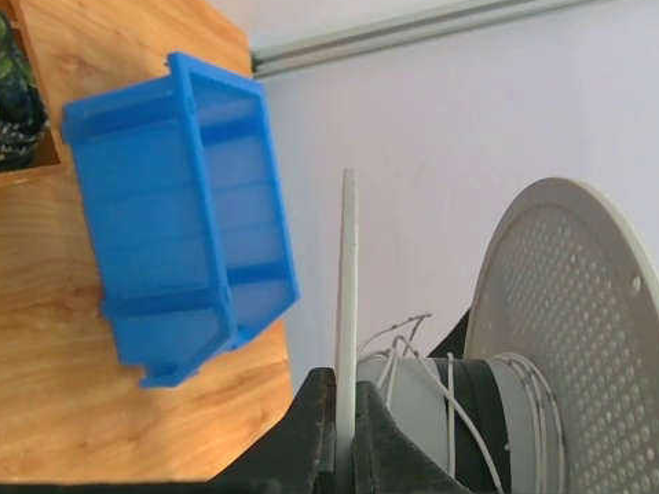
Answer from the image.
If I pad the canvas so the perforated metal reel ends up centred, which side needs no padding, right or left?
left

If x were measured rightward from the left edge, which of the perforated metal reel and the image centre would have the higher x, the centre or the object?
the object

